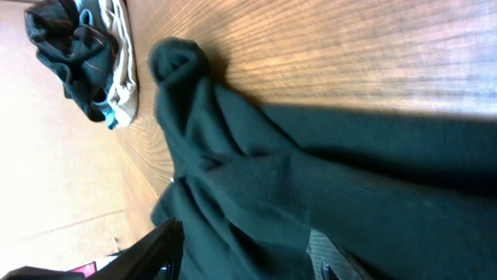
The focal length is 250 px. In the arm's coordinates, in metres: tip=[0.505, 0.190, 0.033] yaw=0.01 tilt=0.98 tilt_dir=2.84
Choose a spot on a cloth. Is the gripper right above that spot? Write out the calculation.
Cloth: pixel (380, 179)
Going straight down, the gripper lands at: (289, 216)
Gap right in the picture ≈ 0.032 m
Gap up in the picture ≈ 0.024 m
Picture right, in the arm's axes = (cos(yaw), sin(yaw)) = (cos(0.01), sin(0.01)) = (1.000, 0.010)
Picture up, in the arm's axes = (-sin(yaw), cos(yaw)) = (-0.010, 1.000)
Move = gap right · picture right + gap up · picture up = 0.032 · (1.000, 0.010) + 0.024 · (-0.010, 1.000) = (0.032, 0.024) m
New position = tip + move = (0.505, 0.190) + (0.032, 0.024) = (0.537, 0.214) m
Length of the move = √(0.032² + 0.024²) = 0.040 m
Lined up (within 0.02 m)? 0.040 ≥ 0.02, so no
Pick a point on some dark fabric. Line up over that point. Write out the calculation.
Dark fabric: pixel (76, 50)
Going straight down, the gripper lands at: (289, 216)
Gap right in the picture ≈ -0.424 m
Gap up in the picture ≈ 0.122 m
Picture right, in the arm's axes = (cos(yaw), sin(yaw)) = (cos(0.01), sin(0.01)) = (1.000, 0.010)
Picture up, in the arm's axes = (-sin(yaw), cos(yaw)) = (-0.010, 1.000)
Move = gap right · picture right + gap up · picture up = -0.424 · (1.000, 0.010) + 0.122 · (-0.010, 1.000) = (-0.425, 0.118) m
New position = tip + move = (0.505, 0.190) + (-0.425, 0.118) = (0.080, 0.308) m
Length of the move = √((-0.425)² + 0.118²) = 0.441 m
Lined up already (within 0.02 m)? 0.441 ≥ 0.02, so no
